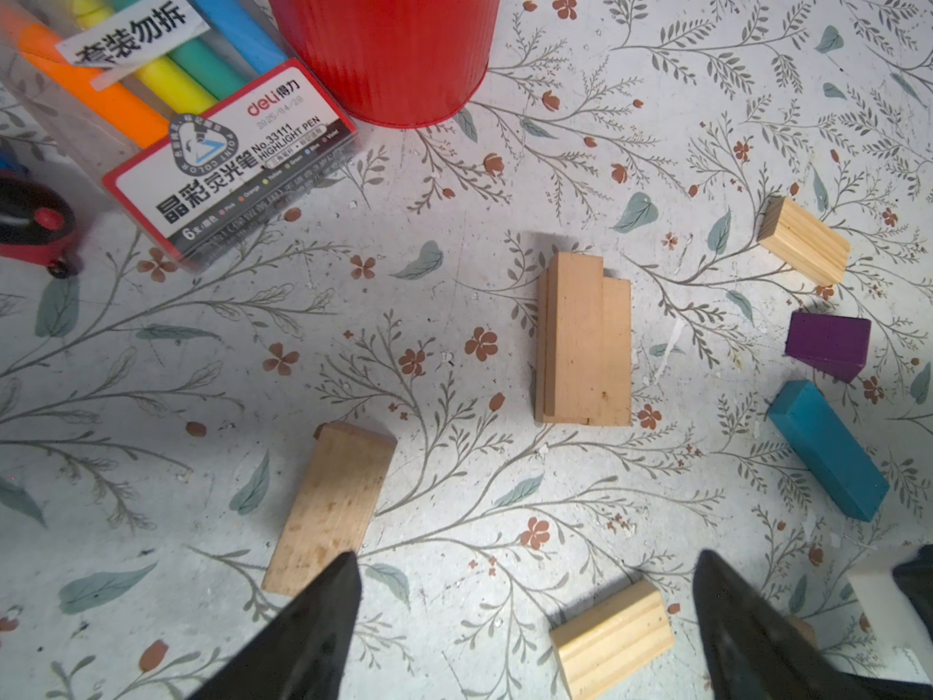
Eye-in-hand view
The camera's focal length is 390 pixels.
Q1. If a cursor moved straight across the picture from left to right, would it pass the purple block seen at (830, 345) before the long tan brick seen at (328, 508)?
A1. no

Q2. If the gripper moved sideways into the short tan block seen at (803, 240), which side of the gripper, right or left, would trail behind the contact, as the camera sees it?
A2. left

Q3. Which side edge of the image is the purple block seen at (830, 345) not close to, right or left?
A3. left

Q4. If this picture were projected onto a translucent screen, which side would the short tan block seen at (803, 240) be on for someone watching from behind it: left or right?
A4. left

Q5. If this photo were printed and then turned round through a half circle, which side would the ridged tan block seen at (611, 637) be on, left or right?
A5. left

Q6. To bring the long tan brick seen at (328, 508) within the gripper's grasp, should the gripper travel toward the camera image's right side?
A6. no

